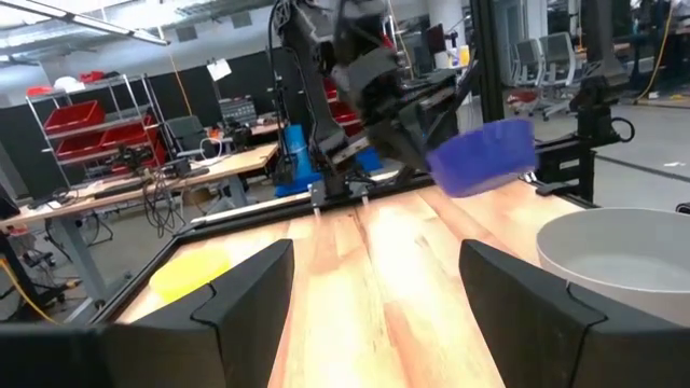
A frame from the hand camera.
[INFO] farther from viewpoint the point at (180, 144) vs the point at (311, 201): the point at (180, 144)
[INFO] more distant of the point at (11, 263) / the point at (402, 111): the point at (11, 263)
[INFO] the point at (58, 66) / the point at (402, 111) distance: 5.2 metres
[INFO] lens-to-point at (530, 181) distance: 0.7 metres
